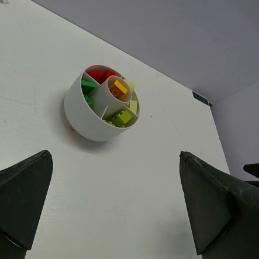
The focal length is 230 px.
Input: what is distance of the legos at (120, 88) to the camera
I need it in centimeters. Roughly is fine. Return JSON.
Output: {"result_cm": 46}
Input: Give me the depth of the dish at (83, 117). I need it in centimeters. Roughly is fine. Return JSON.
Output: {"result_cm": 44}
Input: Quick check: how far is the dish at (83, 117) from the legos at (120, 88), in centimeters? Roughly is fine. Return JSON.
Output: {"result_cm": 9}
